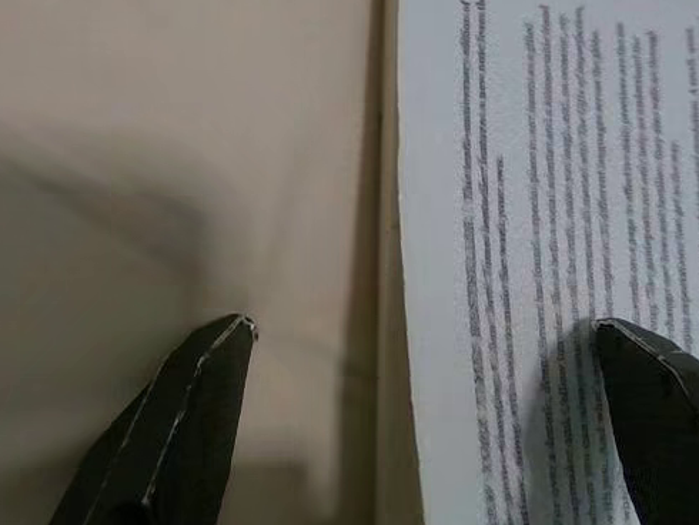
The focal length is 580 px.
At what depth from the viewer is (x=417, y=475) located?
98mm

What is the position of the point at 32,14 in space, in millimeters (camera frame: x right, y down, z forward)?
(-50, -39, 95)

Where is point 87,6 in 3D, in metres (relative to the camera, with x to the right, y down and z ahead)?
(-0.043, -0.042, 0.098)

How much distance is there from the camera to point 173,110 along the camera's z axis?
0.102 m

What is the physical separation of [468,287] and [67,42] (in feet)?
0.257

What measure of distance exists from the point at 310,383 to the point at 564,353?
4.7cm

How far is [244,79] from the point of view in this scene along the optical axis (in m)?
0.107

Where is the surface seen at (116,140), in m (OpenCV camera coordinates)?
(-0.038, -0.020, 0.098)

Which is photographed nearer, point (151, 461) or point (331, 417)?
point (151, 461)

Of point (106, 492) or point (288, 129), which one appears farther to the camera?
point (288, 129)

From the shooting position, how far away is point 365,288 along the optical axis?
0.363ft

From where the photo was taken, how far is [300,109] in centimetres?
11.0

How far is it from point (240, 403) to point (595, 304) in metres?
0.069

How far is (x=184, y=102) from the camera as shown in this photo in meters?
0.103

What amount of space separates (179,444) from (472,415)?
0.050m

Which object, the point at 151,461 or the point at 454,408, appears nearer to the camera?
the point at 151,461

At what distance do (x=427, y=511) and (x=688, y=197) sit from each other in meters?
0.085

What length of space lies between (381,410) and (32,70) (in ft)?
0.262

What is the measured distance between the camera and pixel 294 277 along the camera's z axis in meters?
0.107

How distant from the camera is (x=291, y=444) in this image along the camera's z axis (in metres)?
0.104

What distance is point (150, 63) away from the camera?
0.332 ft
